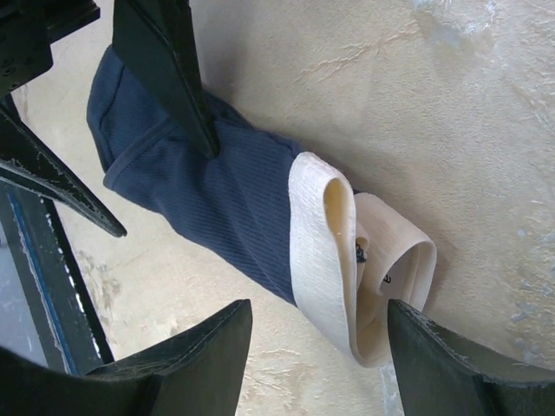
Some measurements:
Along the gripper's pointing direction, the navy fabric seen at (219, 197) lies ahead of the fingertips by seven centimetres.
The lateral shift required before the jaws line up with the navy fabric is five centimetres left.
